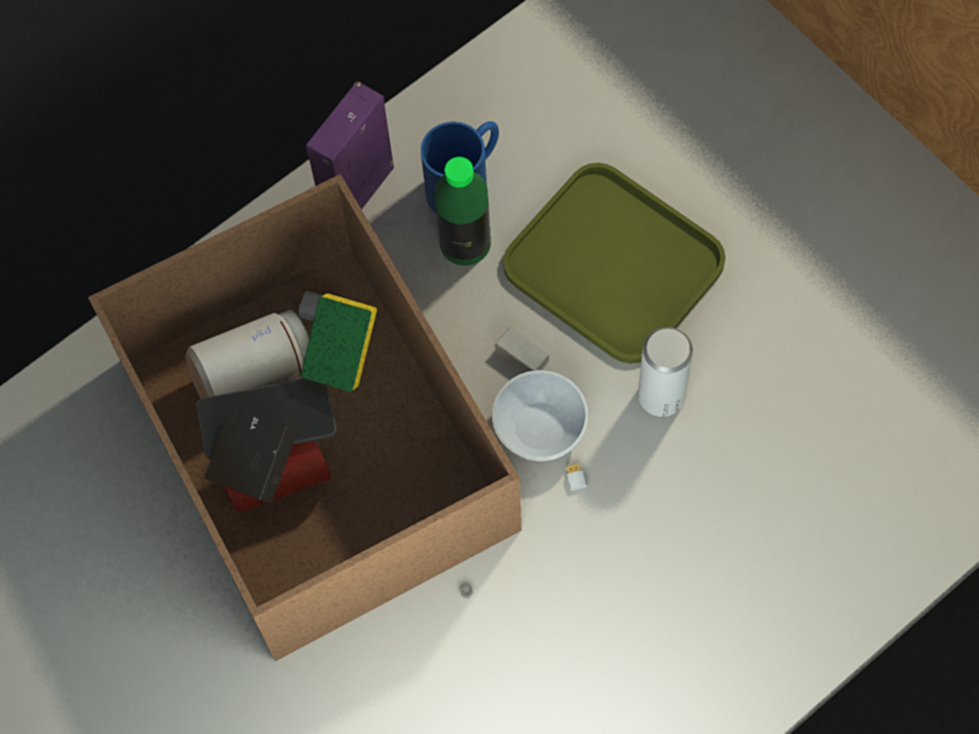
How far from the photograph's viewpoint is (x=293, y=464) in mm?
2098

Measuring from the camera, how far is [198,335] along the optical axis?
2.244 metres

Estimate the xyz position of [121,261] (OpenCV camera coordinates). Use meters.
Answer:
(-0.499, -0.144, 2.673)

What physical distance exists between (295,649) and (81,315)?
80.0 cm

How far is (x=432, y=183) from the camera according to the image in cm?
223.1

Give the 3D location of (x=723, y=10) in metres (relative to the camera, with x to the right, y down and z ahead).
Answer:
(0.285, -0.434, 2.398)

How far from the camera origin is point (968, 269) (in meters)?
2.253

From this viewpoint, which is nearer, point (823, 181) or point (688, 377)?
point (688, 377)

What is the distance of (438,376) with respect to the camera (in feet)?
6.947

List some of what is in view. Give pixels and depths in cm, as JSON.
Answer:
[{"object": "bottle", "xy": [463, 213], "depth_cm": 215.7}, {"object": "bowl", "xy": [539, 415], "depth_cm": 219.3}]

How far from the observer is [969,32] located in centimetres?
208.5

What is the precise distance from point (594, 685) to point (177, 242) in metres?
0.999

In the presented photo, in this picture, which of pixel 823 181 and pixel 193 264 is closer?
pixel 193 264

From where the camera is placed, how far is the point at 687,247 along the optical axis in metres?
2.271

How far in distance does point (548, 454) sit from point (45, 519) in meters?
0.558

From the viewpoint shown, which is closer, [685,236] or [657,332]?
[657,332]

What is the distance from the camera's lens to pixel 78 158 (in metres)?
2.416

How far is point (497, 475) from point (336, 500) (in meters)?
0.204
